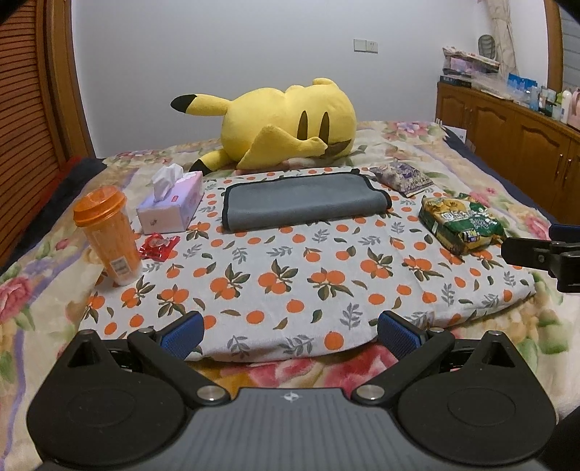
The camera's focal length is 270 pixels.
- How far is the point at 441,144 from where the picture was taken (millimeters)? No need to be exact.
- 883 mm
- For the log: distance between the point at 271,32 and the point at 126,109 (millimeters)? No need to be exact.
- 1077 mm
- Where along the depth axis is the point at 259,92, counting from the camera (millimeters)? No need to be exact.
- 652 mm
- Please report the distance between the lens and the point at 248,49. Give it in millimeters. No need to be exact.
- 1311 mm
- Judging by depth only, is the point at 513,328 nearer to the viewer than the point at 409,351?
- no
